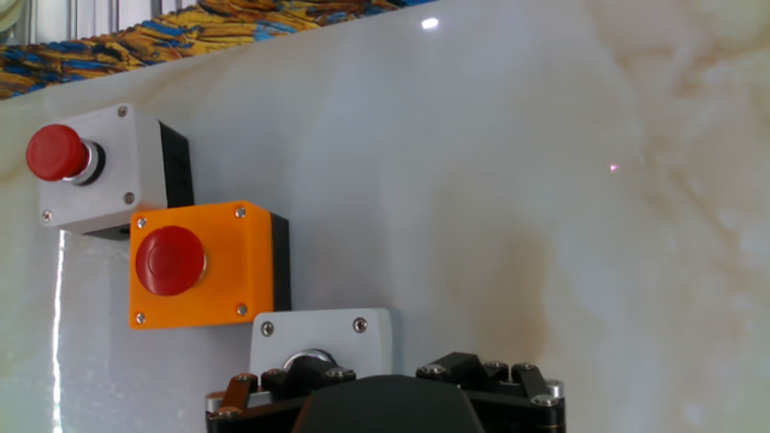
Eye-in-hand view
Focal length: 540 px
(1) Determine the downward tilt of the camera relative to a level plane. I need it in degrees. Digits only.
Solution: 74
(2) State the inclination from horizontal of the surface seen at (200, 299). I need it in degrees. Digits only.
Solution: 5
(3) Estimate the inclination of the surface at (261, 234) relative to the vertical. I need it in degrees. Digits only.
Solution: 1
